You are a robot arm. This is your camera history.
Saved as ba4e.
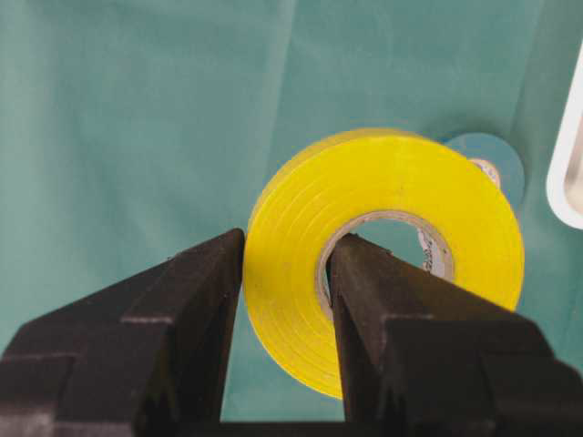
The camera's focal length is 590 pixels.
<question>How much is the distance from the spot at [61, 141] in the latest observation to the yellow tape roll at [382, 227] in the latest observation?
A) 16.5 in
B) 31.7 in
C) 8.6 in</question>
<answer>C)</answer>
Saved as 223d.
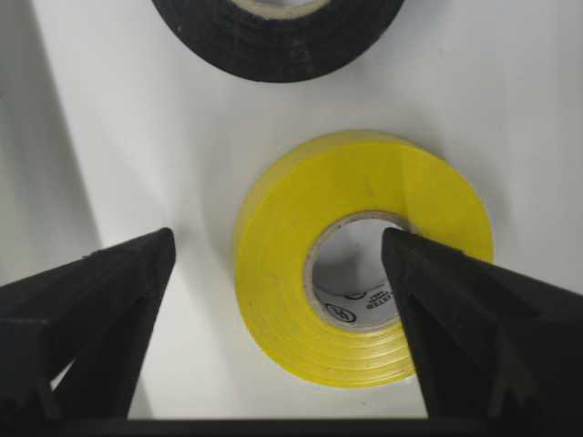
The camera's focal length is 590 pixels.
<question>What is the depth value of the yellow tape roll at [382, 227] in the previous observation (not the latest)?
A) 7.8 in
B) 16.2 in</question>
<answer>B)</answer>
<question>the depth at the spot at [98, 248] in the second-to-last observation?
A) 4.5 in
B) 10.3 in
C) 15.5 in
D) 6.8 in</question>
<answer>C)</answer>
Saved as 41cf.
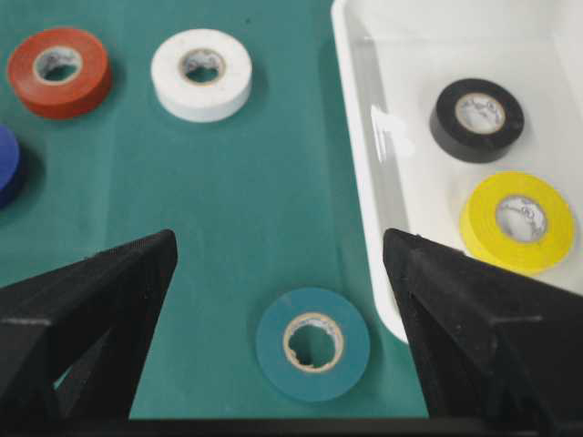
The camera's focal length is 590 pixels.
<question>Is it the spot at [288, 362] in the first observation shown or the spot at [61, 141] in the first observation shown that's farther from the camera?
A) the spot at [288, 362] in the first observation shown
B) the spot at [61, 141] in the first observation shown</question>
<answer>B)</answer>
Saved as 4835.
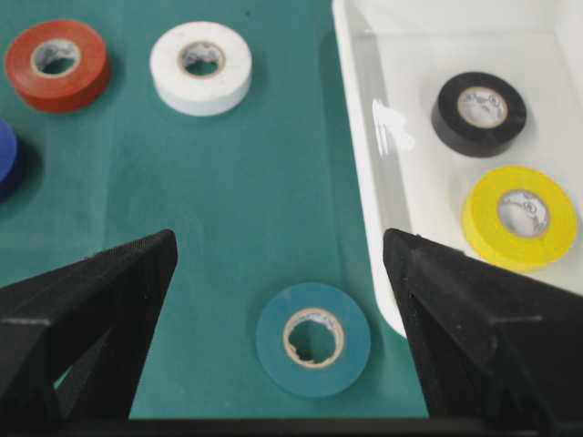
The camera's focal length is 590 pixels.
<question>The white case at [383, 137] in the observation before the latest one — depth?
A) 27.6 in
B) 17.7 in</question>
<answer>B)</answer>
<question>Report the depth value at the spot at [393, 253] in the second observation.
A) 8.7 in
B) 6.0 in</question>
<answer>B)</answer>
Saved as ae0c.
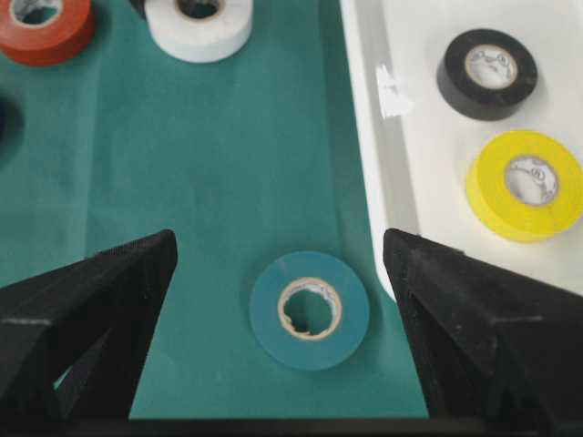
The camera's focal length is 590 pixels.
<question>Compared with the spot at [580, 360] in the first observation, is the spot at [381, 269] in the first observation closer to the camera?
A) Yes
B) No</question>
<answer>A)</answer>
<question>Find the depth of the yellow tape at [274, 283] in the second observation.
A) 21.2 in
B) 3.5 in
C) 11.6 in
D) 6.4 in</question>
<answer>D)</answer>
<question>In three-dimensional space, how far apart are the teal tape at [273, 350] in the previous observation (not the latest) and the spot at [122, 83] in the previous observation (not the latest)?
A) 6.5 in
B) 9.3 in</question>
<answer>B)</answer>
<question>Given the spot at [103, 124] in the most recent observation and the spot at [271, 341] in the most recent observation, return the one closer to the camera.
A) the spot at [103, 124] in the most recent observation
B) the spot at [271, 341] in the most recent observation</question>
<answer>B)</answer>
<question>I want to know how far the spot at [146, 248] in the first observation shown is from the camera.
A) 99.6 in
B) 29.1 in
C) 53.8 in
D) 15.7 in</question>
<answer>D)</answer>
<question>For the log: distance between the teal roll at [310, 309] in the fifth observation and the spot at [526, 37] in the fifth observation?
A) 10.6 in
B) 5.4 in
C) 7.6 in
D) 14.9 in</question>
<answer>A)</answer>
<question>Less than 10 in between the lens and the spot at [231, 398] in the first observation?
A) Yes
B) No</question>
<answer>B)</answer>
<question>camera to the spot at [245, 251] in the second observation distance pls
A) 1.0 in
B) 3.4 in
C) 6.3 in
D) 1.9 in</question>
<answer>C)</answer>
